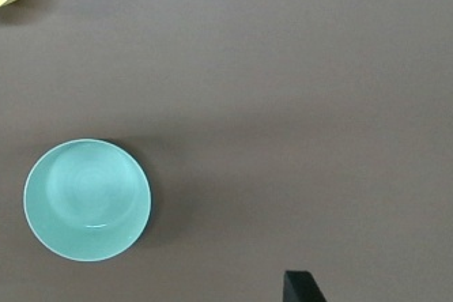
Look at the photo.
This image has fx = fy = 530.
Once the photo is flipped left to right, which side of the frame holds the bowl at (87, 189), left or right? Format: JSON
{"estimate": "right"}
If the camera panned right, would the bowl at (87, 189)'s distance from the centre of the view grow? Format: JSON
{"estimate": "yes"}
